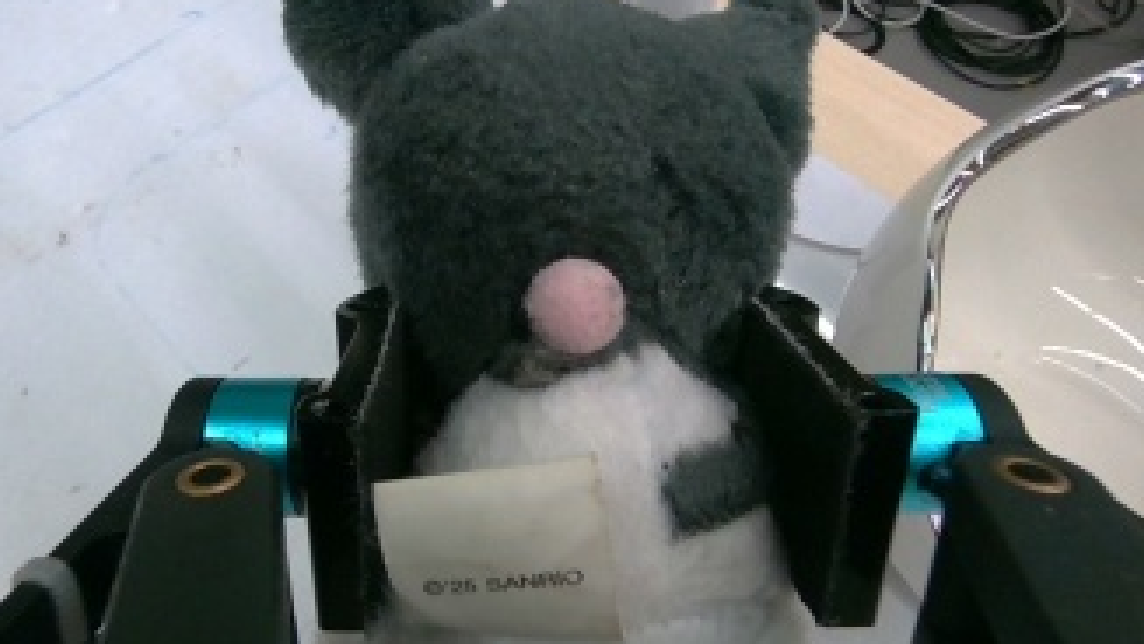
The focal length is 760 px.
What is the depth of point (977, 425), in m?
0.08
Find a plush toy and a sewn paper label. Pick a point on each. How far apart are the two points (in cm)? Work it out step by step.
Plush toy: at (578, 127), depth ≈ 7.8 cm
Sewn paper label: at (498, 554), depth ≈ 6.9 cm
Gap across the image ≈ 4.2 cm
Depth gap = 7.8 - 6.9 = 0.9 cm
Total distance = sqrt(gap across the image^2 + depth gap^2) = sqrt(4.2^2 + 0.9^2) = 4.3 cm
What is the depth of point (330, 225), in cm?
25.6
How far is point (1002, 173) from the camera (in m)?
0.15
